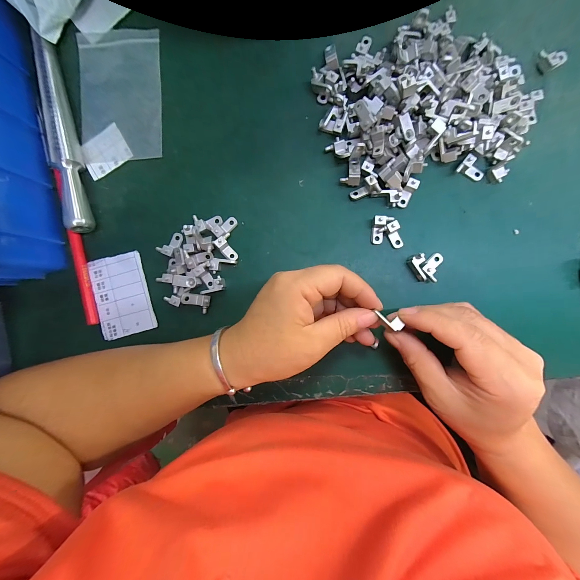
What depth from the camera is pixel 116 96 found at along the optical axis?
9.28 inches

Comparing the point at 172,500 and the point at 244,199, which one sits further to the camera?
the point at 244,199

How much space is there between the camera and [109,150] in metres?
0.239

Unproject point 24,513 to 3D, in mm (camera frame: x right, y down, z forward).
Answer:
(-115, 97, 108)

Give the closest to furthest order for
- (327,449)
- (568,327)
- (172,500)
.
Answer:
1. (172,500)
2. (327,449)
3. (568,327)

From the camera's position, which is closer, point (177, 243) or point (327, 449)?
point (327, 449)

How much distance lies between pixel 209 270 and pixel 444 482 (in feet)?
0.784

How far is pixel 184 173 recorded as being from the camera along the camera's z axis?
0.236 m

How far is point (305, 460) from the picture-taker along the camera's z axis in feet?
0.510

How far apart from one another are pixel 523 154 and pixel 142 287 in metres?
0.364

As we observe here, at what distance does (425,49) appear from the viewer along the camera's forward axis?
208 mm

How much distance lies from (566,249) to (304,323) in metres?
0.242

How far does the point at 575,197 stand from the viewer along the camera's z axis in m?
0.216

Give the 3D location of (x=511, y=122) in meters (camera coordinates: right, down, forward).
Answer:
(0.181, -0.137, 0.205)

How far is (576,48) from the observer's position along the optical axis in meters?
0.216

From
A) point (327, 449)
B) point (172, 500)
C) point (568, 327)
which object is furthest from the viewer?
point (568, 327)

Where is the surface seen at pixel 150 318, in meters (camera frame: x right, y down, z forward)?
(-0.133, 0.027, 0.239)

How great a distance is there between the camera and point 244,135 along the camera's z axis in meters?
0.238

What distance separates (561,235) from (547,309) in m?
0.065

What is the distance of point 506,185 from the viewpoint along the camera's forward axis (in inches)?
8.71

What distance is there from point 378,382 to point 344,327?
0.087 metres

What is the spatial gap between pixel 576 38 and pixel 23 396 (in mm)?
523
